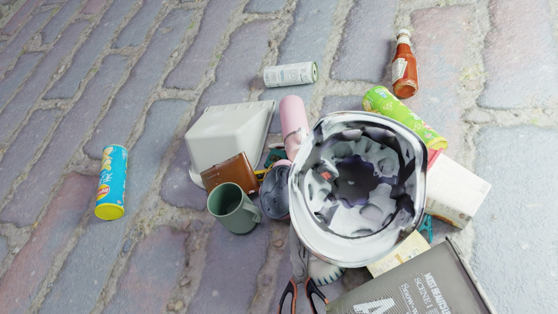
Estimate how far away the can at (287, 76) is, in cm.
110.2
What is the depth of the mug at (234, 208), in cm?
87.3
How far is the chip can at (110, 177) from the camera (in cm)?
109.4
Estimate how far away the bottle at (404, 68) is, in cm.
99.1
